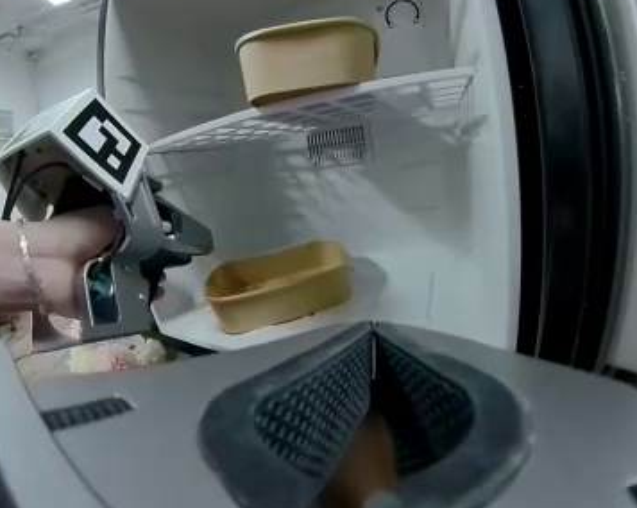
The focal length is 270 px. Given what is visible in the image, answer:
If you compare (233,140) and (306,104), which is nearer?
(306,104)

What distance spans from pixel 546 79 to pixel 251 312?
0.300 m

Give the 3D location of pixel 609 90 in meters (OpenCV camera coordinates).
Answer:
(0.112, -0.059, 0.054)

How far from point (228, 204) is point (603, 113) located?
1.445 ft

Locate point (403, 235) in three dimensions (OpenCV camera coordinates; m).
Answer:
(0.119, -0.024, 0.369)

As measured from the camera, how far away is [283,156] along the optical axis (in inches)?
16.05

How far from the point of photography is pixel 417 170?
0.329m

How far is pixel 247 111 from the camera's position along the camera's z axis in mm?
205

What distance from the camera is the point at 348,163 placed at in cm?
36.8

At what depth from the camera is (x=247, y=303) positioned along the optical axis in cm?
28.1

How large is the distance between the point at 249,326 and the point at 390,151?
276mm

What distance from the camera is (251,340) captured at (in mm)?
286

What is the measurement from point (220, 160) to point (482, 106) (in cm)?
37.6

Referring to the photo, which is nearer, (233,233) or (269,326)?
(269,326)

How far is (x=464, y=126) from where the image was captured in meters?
0.215

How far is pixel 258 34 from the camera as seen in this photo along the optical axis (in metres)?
0.152

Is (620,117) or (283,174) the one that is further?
(283,174)

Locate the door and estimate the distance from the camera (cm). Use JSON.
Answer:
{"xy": [618, 156], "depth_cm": 6.2}
